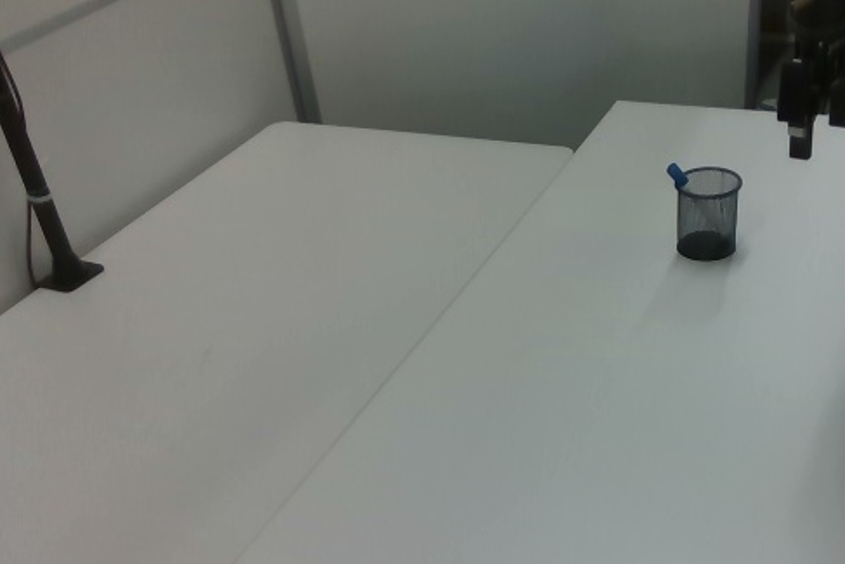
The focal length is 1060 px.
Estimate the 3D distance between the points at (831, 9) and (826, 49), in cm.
4.3
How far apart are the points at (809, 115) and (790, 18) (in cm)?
9.3
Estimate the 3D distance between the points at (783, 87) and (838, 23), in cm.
7.5
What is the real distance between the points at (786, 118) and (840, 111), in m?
0.122
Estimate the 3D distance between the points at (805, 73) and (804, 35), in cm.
4.3
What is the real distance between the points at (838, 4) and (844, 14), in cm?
1.2
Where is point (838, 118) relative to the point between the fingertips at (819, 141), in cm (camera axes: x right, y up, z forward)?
2.6, 2.9, 2.2
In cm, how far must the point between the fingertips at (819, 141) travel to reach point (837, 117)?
4.5
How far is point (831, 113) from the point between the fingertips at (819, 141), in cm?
4.6
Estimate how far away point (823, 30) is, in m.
0.992
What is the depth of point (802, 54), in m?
1.014
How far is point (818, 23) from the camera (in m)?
0.991
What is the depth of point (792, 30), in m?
1.016
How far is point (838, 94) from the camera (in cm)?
110.1
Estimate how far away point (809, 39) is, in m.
1.002
